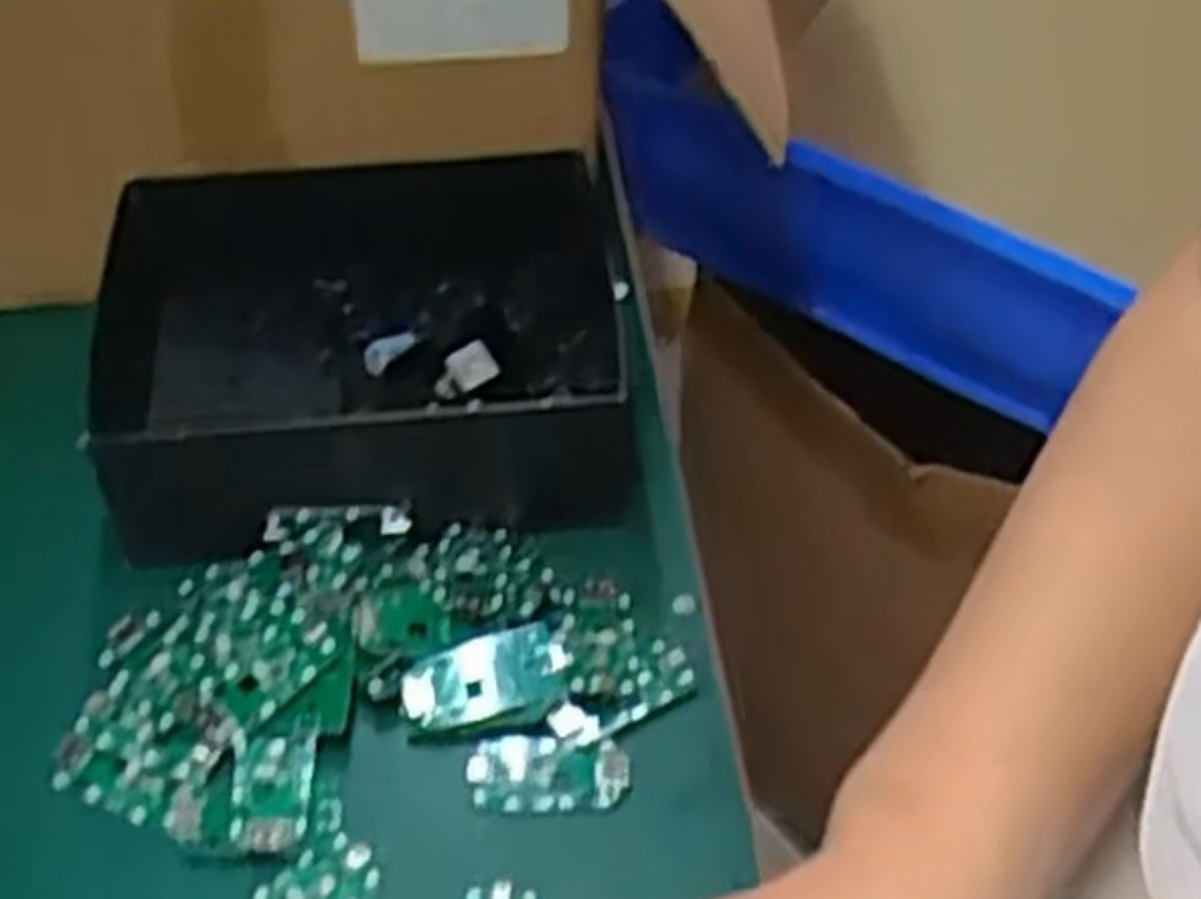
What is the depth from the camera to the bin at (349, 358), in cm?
72.9
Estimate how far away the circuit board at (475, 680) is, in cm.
63.6
